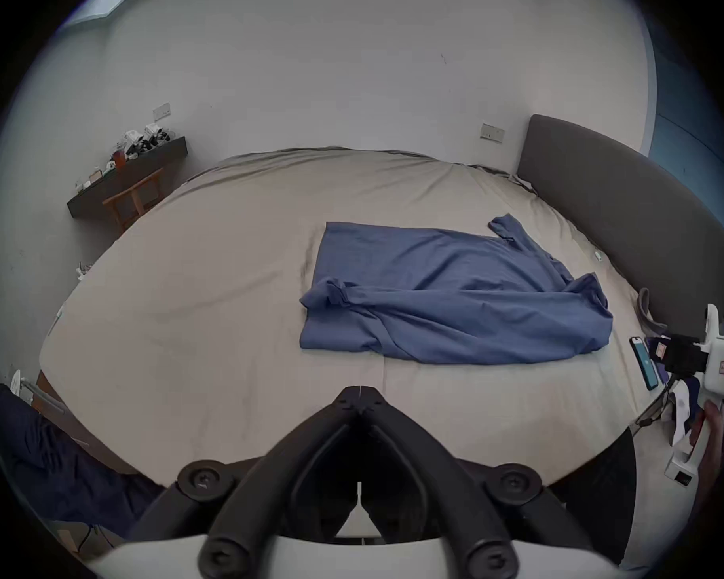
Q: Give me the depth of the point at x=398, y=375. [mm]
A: about 261 mm
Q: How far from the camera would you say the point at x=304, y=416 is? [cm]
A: about 21.6 cm
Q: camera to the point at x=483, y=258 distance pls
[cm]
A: about 45.4 cm
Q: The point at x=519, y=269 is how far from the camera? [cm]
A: about 42.5 cm
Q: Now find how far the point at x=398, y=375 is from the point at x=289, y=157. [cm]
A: about 116.8 cm
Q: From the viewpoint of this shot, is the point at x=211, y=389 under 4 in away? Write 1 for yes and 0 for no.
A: 0
